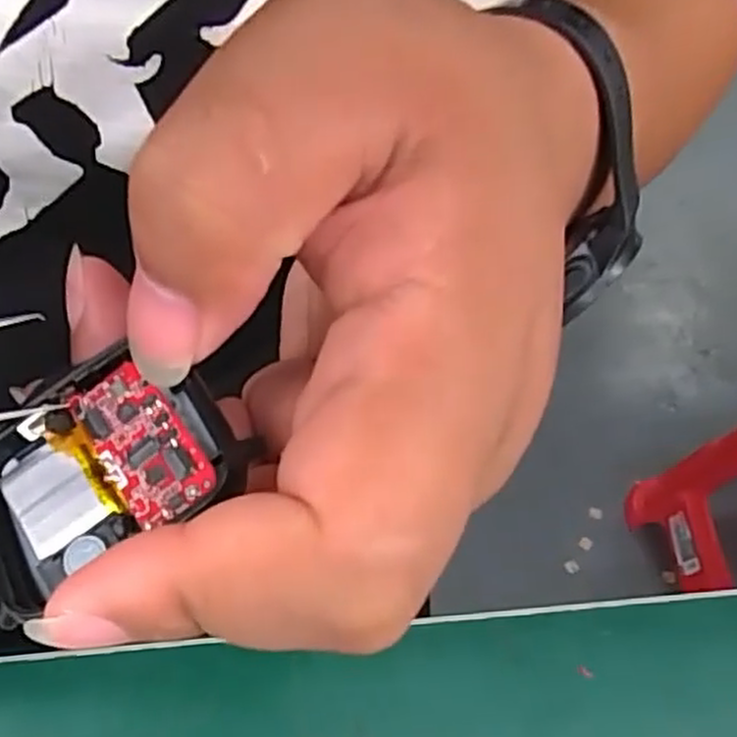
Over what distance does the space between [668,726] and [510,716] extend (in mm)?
48

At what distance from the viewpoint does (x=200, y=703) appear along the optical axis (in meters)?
0.216

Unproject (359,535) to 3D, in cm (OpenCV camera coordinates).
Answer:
(-0.1, 2.0, 9.0)

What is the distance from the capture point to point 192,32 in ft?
0.565

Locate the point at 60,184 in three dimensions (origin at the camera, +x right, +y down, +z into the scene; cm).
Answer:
(-7.7, -4.4, 19.2)

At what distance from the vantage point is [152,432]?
0.396 ft

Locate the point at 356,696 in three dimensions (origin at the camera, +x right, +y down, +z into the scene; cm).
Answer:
(-0.4, 10.0, 22.4)

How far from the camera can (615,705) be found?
0.231 meters

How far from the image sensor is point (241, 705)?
21.8 cm

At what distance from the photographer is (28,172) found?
7.42 inches

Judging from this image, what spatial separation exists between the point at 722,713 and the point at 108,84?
24.3 cm

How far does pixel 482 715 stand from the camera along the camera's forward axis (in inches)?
8.92

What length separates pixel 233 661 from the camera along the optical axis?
0.734 ft

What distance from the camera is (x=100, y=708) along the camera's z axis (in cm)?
21.1
